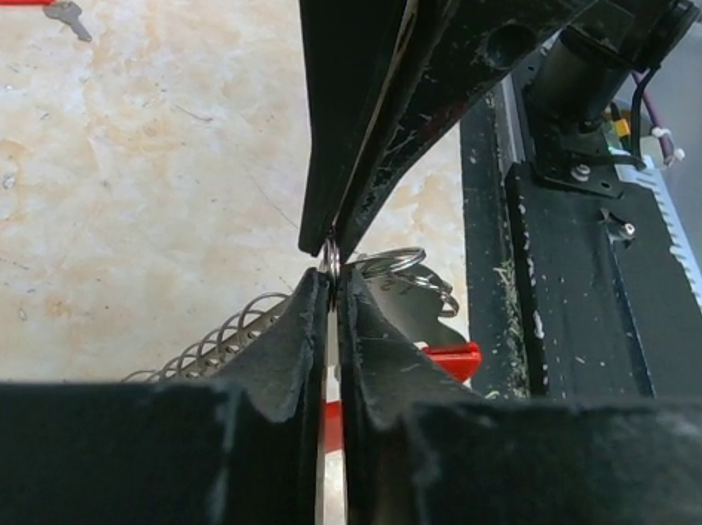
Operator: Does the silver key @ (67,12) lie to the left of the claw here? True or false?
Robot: true
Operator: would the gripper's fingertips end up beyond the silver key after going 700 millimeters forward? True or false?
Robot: true
